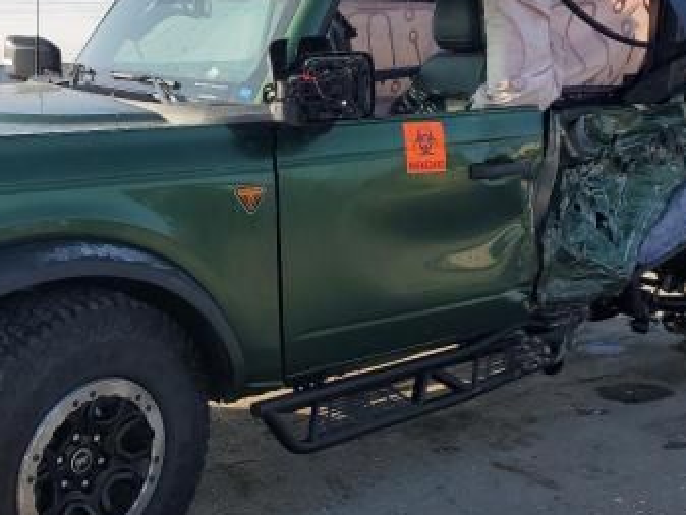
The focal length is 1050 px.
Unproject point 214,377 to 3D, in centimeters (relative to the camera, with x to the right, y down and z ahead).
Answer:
(-44, 41, 359)

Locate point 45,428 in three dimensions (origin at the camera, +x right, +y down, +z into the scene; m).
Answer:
(-0.85, 0.49, 2.96)

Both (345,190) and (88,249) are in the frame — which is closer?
(88,249)

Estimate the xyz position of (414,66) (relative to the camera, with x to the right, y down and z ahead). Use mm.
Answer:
(358, -977, 5423)

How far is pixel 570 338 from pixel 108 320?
8.05 feet

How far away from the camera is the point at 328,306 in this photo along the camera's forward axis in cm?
374

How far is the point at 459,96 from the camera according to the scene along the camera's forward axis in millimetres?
4565

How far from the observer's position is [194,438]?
336 centimetres

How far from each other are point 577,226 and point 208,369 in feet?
6.66

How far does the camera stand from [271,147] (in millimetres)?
3491

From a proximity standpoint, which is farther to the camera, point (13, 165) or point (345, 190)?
point (345, 190)

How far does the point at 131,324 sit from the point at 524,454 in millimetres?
2225

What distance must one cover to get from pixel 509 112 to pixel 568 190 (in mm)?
662

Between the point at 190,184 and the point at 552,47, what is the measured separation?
2279 mm

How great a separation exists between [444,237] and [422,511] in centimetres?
105

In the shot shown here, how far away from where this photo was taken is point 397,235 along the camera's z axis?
3.89 metres

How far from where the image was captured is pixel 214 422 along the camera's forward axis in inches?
197

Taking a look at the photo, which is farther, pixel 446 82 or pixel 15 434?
pixel 446 82

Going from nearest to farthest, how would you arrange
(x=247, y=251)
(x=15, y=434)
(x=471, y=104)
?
(x=15, y=434)
(x=247, y=251)
(x=471, y=104)

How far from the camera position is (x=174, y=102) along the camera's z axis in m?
3.80

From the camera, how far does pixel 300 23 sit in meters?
3.77

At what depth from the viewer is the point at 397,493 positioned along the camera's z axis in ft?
13.9

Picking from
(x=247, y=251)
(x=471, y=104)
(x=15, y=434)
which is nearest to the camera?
(x=15, y=434)
